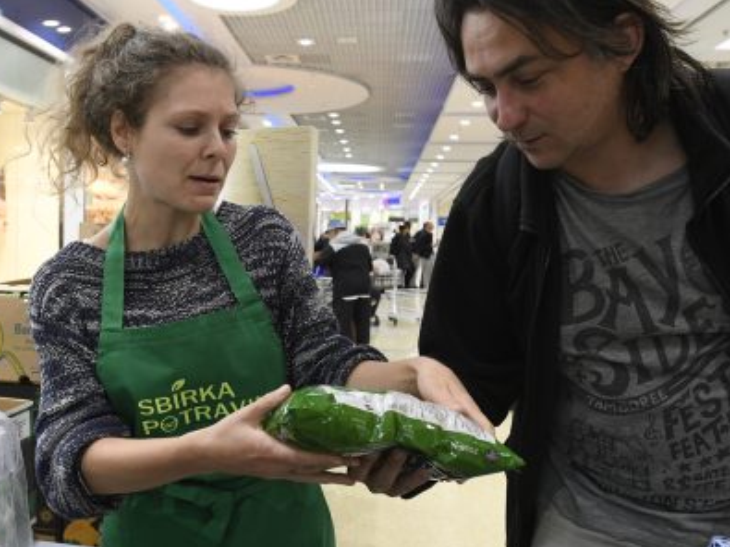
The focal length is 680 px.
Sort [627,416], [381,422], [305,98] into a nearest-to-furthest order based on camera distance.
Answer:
1. [381,422]
2. [627,416]
3. [305,98]

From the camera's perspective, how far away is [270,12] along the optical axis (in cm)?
618

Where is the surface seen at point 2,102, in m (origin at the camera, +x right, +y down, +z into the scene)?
(-3.27, -1.55, 6.30)

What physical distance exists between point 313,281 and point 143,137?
1.27 ft

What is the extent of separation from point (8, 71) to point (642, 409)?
21.8 ft

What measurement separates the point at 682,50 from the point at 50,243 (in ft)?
23.0

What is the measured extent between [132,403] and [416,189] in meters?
28.6

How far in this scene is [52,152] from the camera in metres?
1.35

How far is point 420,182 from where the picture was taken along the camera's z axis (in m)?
25.2

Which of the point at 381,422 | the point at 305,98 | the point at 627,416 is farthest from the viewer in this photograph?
the point at 305,98

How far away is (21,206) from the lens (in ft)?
21.9

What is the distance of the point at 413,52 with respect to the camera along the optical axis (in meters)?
8.11

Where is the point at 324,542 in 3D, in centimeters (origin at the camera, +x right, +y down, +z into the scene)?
(-7, 49, 124)

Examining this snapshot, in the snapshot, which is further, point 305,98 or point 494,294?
point 305,98

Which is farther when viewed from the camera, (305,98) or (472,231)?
(305,98)

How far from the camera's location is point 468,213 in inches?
47.1

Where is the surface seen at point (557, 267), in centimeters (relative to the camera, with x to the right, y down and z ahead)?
(32, -1, 110)

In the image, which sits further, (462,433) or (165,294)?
(165,294)

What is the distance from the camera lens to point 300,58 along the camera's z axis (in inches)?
333

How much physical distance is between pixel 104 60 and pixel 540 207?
792mm

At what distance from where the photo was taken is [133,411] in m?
1.08

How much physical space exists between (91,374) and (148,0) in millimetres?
6429

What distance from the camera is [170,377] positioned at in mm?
1091
